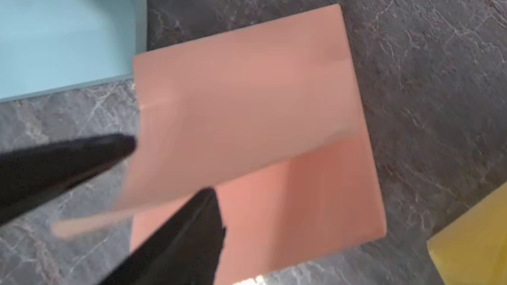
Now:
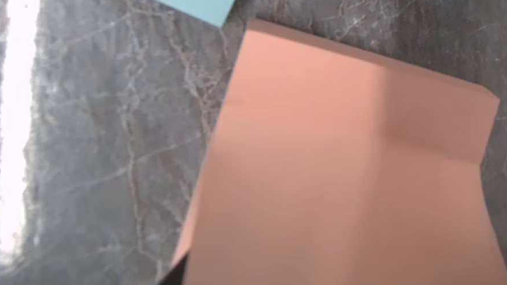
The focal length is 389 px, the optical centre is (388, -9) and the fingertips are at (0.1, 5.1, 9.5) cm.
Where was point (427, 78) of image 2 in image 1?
[272, 25]
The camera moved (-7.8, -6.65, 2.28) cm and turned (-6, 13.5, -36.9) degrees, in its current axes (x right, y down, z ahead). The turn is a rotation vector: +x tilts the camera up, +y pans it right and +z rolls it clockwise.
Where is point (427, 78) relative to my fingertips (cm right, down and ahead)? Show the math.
In image 1: (272, 25)
Lens distortion: small
With the camera's turn undone = (272, 25) rotated by (6, -13.5, 36.9) degrees = (185, -128)
Shift in x = 185 - 427 = -242 px
Pixels from centre = 185 - 388 = -203 px
Depth = (focal length * move right - pixels from centre * move ahead) / shift = (389 * (-7.8) - (-203) * 2.28) / (-242) = (-3034.2 - (-462.84)) / (-242) = -2571.36 / (-242) = 10.6 cm
Right of the camera ≈ 1.1 cm
Down from the camera ≈ 2.2 cm
Offset = (right, down, depth) - fingertips = (1.1, 2.2, 10.6) - (0.1, 5.1, 9.5) = (1.0, -2.9, 1.1) cm
Between the fingers? no
